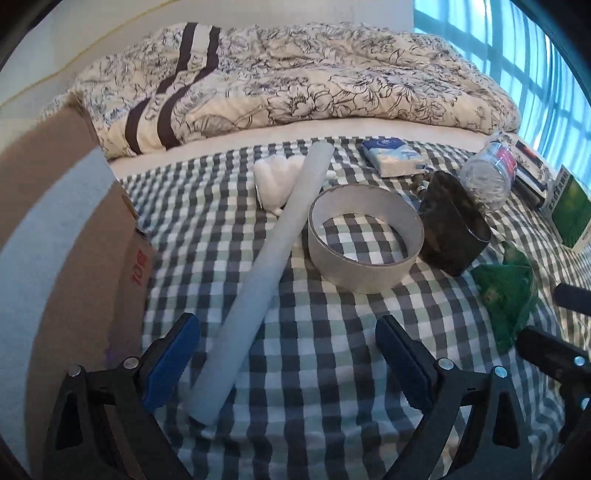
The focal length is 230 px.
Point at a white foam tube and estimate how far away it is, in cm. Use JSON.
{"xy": [212, 387], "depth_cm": 9.8}
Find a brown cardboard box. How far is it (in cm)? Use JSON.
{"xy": [91, 234], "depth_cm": 8.8}
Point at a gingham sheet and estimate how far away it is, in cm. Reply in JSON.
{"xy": [314, 405], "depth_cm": 9.1}
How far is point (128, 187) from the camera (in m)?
0.253
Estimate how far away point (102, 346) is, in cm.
7.8
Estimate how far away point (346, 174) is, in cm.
20.8
